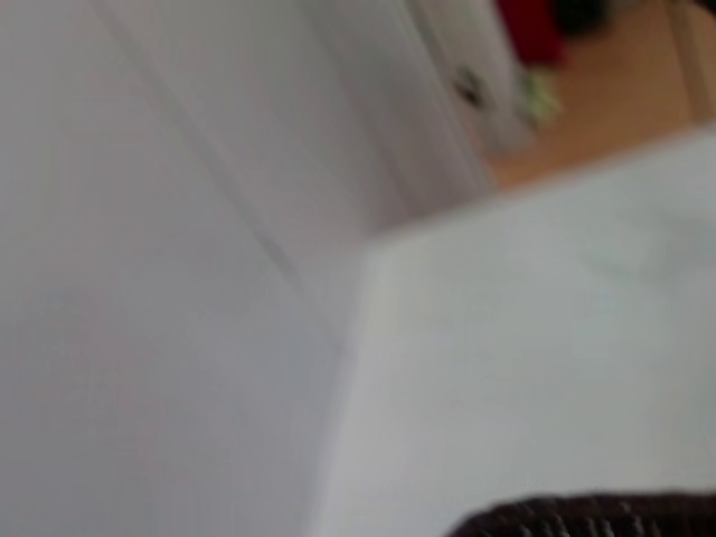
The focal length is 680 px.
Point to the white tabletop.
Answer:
[538,370]

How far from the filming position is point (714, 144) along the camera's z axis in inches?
26.70
